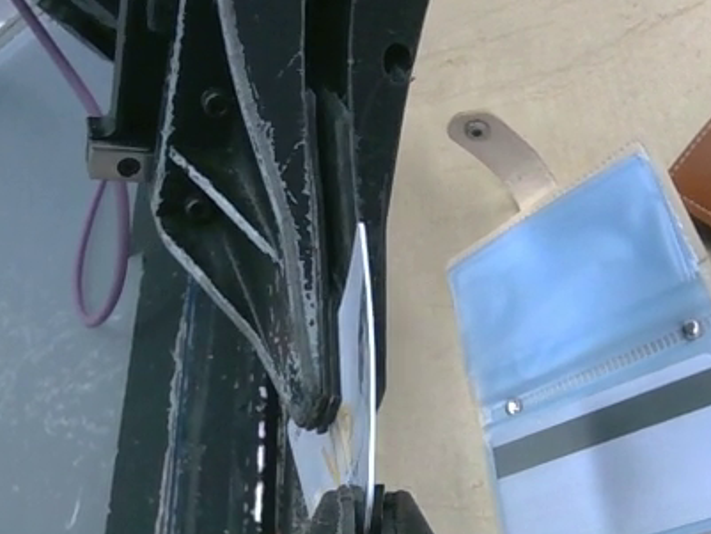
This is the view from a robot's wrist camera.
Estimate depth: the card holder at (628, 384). The depth is 26.3cm.
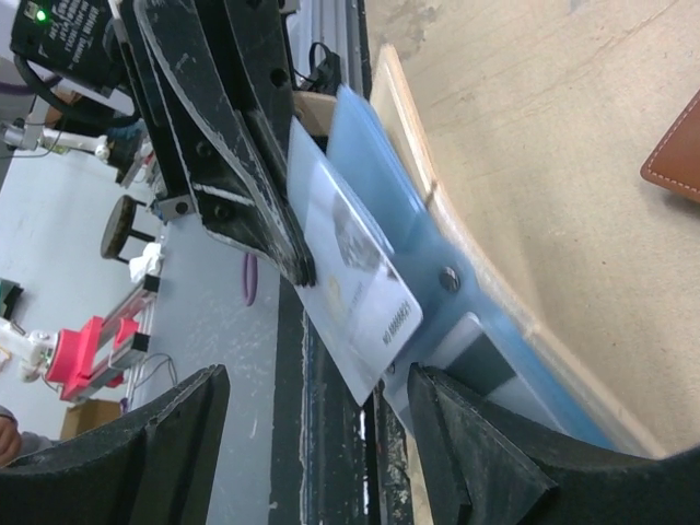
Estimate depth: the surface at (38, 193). The depth is 259.8cm.
